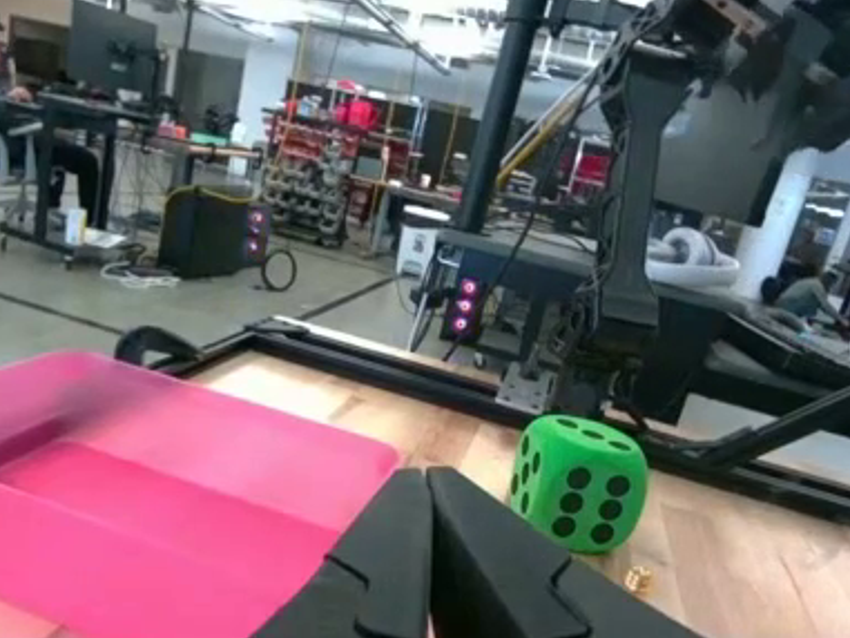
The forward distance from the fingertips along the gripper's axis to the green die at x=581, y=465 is 35 centimeters.
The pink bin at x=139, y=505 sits 46 centimeters from the camera.
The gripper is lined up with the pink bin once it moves 15 centimeters left and 18 centimeters down.
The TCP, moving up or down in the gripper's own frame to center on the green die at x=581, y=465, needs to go 18 centimeters down.
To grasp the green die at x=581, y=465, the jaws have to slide right.
